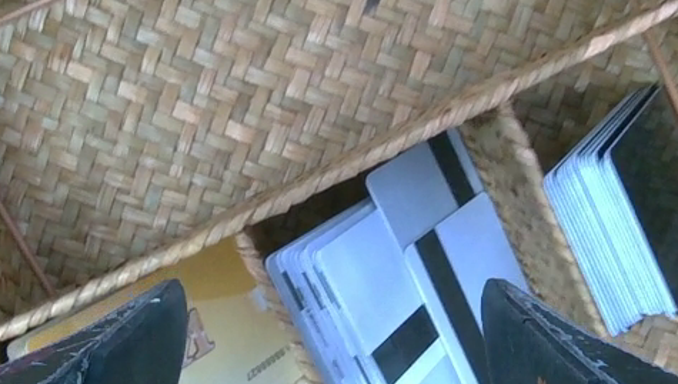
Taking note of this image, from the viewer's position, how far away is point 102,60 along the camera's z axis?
22.4 centimetres

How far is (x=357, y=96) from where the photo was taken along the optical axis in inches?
9.08

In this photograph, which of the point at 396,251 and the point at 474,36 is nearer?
the point at 396,251

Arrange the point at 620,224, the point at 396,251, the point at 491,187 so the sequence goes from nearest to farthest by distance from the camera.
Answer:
the point at 620,224, the point at 396,251, the point at 491,187

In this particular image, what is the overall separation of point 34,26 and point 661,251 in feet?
0.728

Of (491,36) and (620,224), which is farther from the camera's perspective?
(491,36)

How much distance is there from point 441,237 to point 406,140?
5.1cm

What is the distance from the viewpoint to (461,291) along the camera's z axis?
210 mm

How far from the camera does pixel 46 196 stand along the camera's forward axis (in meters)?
0.227

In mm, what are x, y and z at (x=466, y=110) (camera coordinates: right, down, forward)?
(35, -23, 172)

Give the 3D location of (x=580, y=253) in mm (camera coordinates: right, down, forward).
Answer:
(71, 18, 179)

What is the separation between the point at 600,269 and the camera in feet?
0.585

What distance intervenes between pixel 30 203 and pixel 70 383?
16.1 centimetres

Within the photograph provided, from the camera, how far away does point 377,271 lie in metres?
0.193

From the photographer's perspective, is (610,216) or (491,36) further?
(491,36)

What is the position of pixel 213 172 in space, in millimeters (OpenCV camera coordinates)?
(-46, -7, 230)

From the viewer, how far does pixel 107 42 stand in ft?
0.734

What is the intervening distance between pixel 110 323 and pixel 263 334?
0.111m

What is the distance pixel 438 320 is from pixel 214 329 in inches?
2.95

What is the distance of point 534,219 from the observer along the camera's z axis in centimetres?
19.2

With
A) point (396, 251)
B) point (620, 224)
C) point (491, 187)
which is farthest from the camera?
point (491, 187)

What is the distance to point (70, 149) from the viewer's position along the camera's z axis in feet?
0.743
